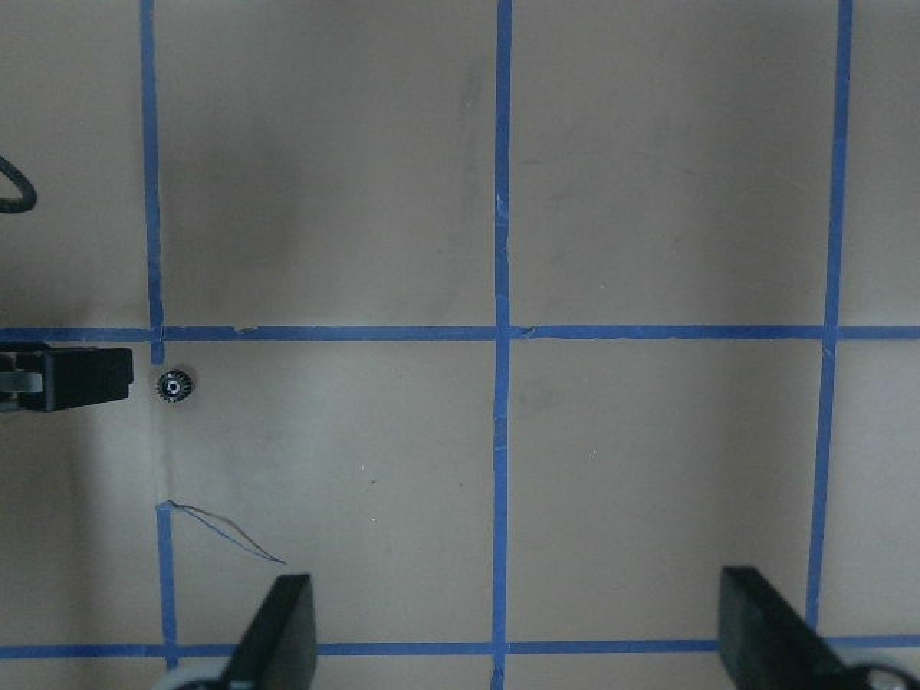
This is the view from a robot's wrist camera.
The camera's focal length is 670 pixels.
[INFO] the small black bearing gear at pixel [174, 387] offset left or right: 21.8 centimeters left
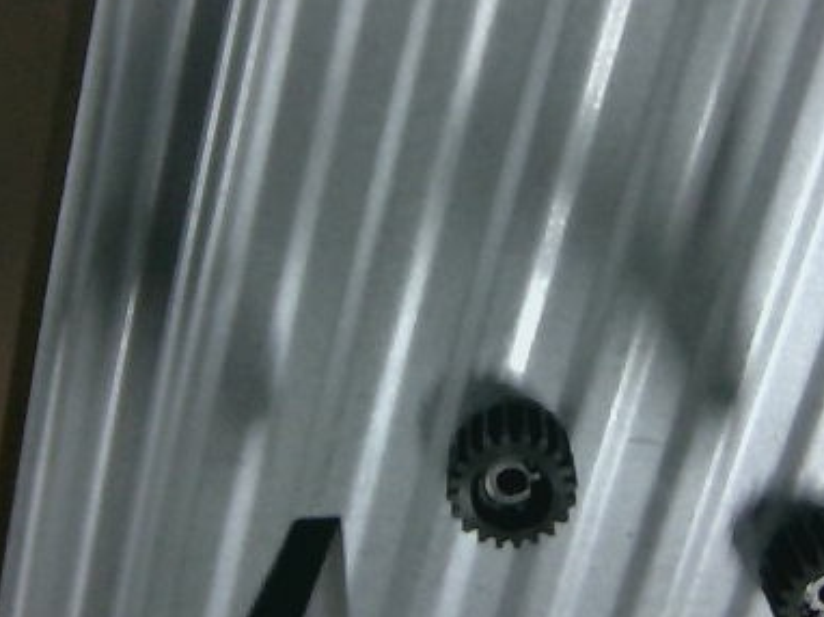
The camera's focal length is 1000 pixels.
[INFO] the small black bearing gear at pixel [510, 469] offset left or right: 1.3 centimeters left
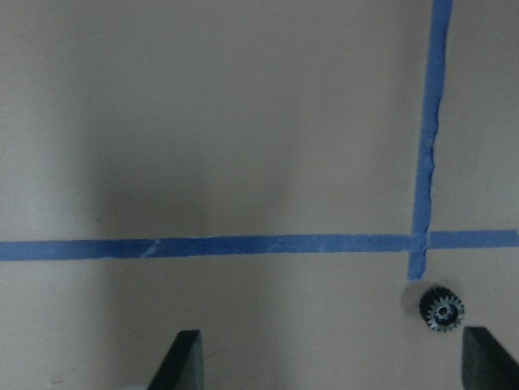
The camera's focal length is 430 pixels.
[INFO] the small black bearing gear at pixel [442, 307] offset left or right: 6.6 centimeters right
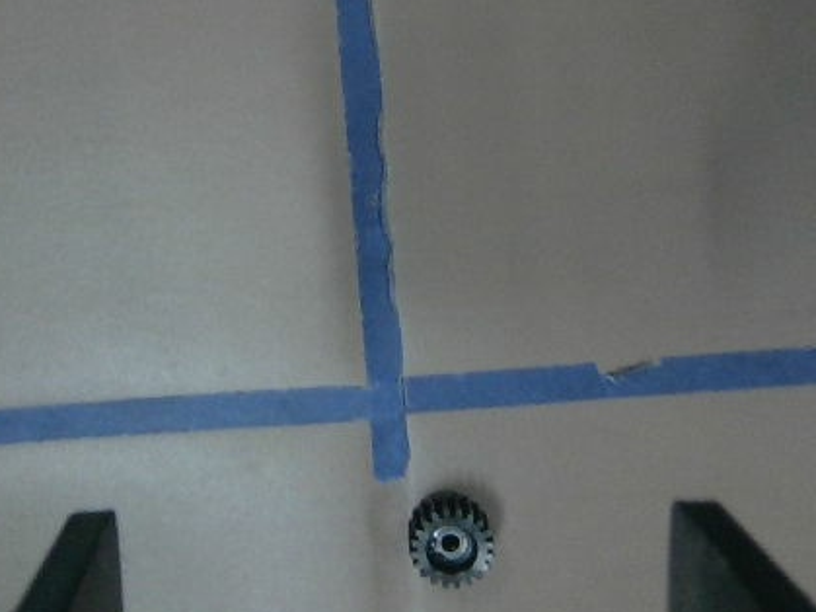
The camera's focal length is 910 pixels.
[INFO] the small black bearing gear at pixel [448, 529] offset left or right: 2.1 centimeters right
